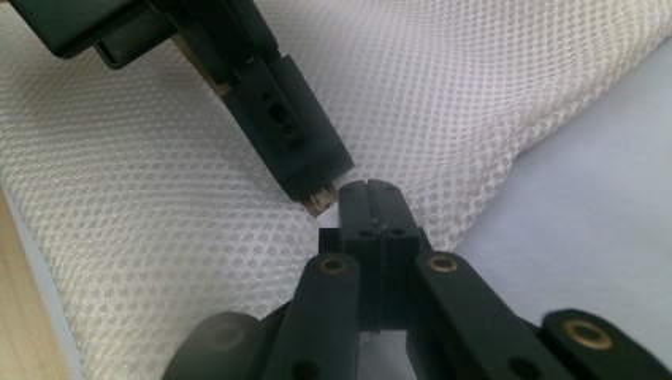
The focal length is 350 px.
The distance between the camera and the surface at (485, 266) comes out to 10.9 centimetres.
The distance between the camera and the surface at (192, 138) comes out to 12.4 centimetres.
The distance between the camera and the surface at (27, 360) comes out to 10.0 centimetres.
The distance between the camera and the surface at (243, 105) comes out to 10.3 centimetres.
The distance between the camera and the surface at (30, 62) comes out to 14.4 centimetres.
The distance between the camera and the surface at (385, 246) comes out to 7.3 centimetres.
The distance of the surface at (485, 266) from the surface at (27, 360) is about 14.0 centimetres.
